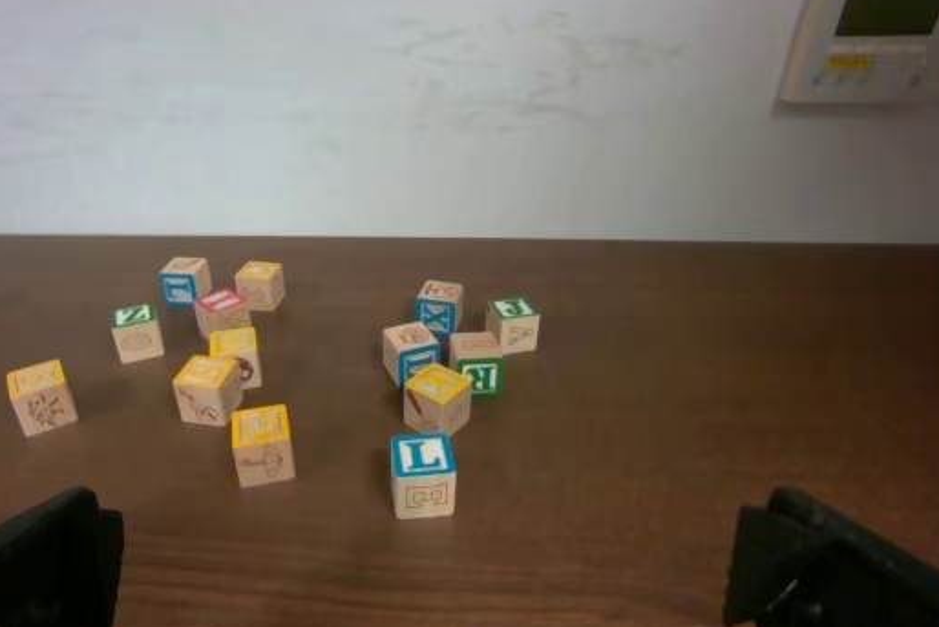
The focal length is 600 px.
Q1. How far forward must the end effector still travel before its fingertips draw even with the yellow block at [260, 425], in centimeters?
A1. 20.0 cm

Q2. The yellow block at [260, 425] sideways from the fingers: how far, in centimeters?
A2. 7.6 cm to the left

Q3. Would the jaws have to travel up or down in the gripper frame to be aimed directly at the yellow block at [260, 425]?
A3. Down

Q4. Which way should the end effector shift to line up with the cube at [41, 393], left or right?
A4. Left

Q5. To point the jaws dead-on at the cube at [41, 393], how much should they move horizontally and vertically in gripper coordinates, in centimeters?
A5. 22.1 cm to the left / 12.9 cm down

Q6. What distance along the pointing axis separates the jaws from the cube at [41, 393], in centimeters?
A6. 23.6 cm

